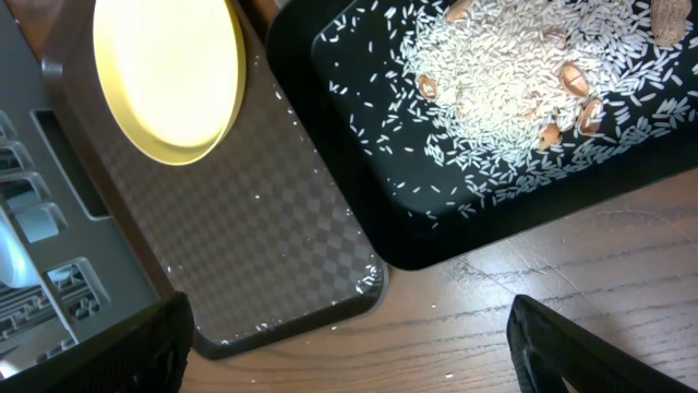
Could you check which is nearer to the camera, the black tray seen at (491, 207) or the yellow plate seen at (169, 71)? the black tray
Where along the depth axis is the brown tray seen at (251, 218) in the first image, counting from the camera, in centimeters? 33.1 cm
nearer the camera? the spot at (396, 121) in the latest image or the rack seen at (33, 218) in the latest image the spot at (396, 121) in the latest image
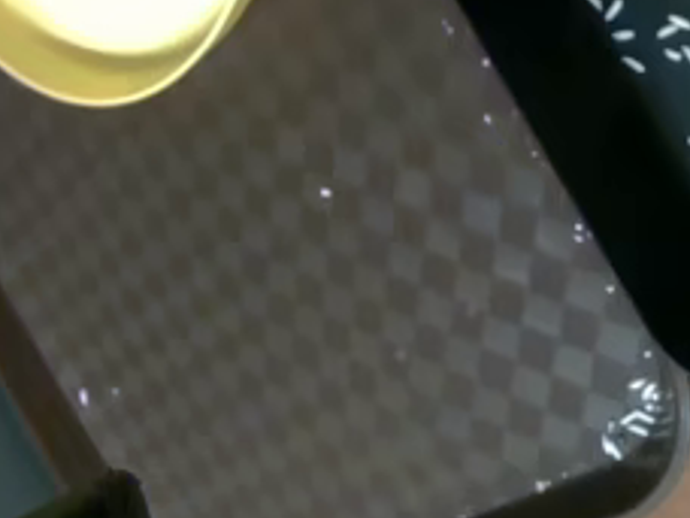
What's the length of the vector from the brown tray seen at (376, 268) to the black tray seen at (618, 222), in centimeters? 10.5 cm
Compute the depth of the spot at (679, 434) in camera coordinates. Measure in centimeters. 26.0 cm
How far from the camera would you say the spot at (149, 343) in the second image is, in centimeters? 41.3 cm
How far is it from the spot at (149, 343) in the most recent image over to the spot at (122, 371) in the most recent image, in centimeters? 2.4 cm
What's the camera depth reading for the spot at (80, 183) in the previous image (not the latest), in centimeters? 41.3 cm
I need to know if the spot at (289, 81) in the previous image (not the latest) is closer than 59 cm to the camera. yep
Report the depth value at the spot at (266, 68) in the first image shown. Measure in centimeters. 28.0 cm
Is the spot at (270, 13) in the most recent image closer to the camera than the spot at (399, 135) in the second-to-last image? nope
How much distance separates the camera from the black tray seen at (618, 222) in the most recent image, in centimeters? 23.6 cm
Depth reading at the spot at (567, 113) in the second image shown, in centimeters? 24.6 cm
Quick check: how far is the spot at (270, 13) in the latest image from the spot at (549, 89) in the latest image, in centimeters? 10.8 cm
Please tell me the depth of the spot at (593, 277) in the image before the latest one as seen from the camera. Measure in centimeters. 21.6 cm
